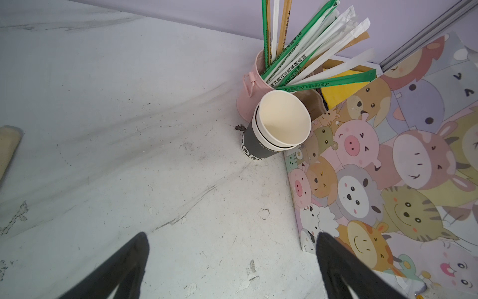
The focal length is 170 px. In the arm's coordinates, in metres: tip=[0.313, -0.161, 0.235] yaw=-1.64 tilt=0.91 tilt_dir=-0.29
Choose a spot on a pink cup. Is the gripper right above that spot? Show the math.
Pink cup: pixel (256, 87)
Going straight down, the gripper lands at: (198, 232)
Offset right in the picture: about 0.076 m
Offset up in the picture: about 0.221 m
Picture right, in the arm's axes = (cos(yaw), sin(yaw)) = (cos(-1.64), sin(-1.64)) = (-0.069, -0.998)
Picture up, in the arm's axes = (-sin(yaw), cos(yaw)) = (0.998, -0.069)
Move = offset right * picture right + offset up * picture up = 0.076 * (-0.069, -0.998) + 0.221 * (0.998, -0.069) = (0.215, -0.091) m
Target = tip + move = (0.313, -0.161) + (0.215, -0.091) = (0.528, -0.252) m
Distance to move = sqrt(0.215^2 + (-0.091)^2) = 0.233 m
Lined up (within 0.02 m)? 0.233 >= 0.02, so no
